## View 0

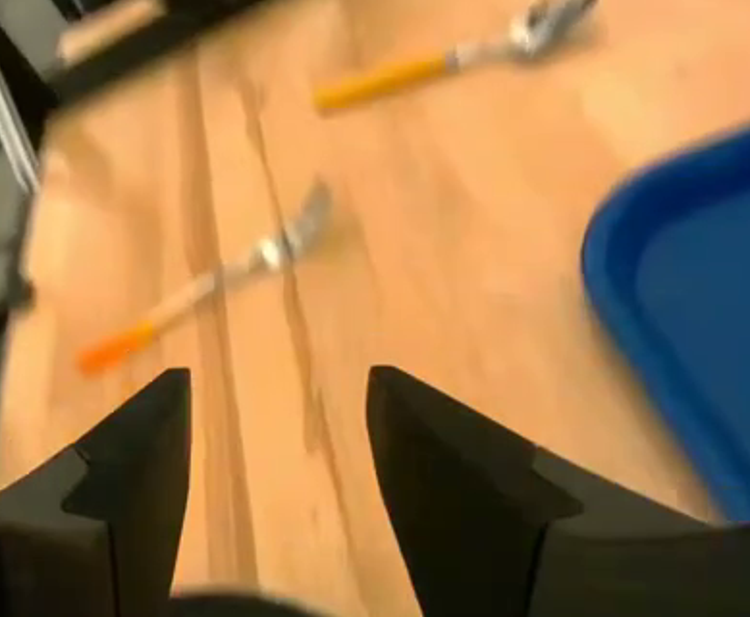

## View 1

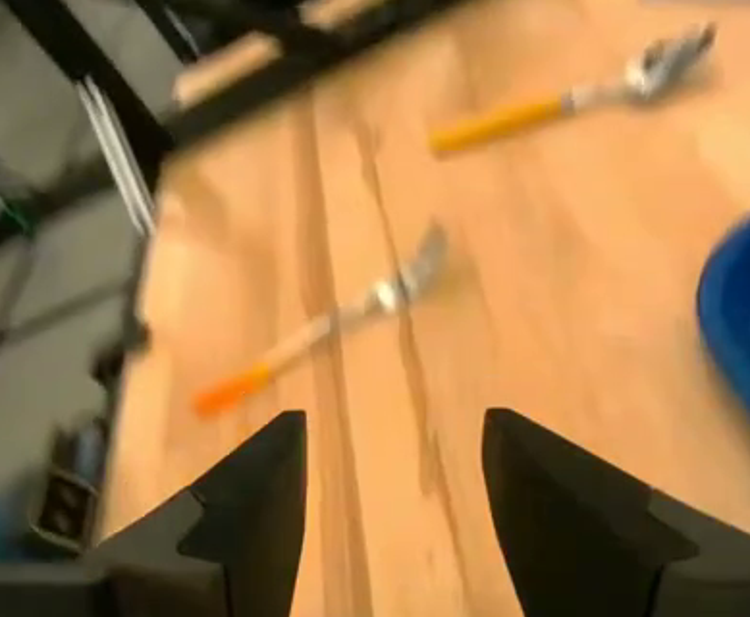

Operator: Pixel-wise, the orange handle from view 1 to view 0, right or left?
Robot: Left
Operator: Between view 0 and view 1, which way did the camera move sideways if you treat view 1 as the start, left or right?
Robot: Right
